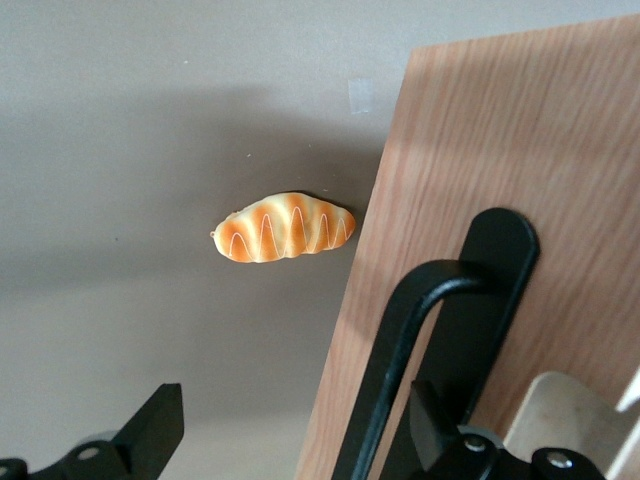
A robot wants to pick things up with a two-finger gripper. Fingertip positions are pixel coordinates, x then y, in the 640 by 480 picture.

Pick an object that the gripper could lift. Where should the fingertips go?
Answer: [[283, 180], [289, 259]]

